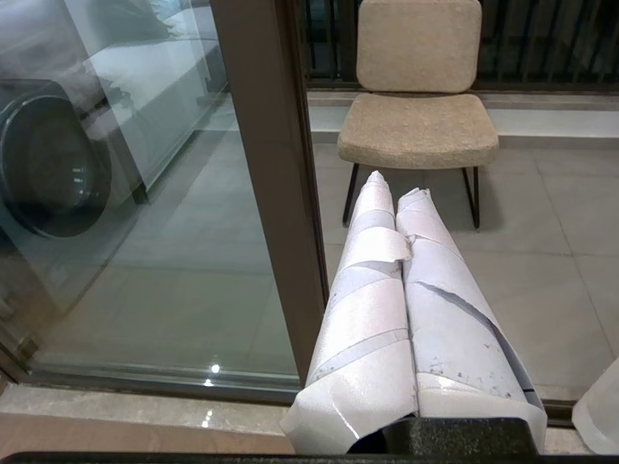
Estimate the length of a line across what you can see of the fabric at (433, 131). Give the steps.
Physical span: about 63.4 cm
Opposite edges: (341, 131), (496, 132)
Apparent span = sqrt((496 - 341)^2 + (132 - 131)^2) = 155 px
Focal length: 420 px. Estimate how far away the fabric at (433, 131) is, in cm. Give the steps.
Distance = focal length * physical span / apparent span = 420 * 63.4 / 155 = 171.8 cm
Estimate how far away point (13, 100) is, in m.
0.667
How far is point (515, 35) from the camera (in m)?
2.122
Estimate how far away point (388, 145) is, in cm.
169.0
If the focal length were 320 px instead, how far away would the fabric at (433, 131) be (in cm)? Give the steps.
Distance = focal length * physical span / apparent span = 320 * 63.4 / 155 = 130.9 cm
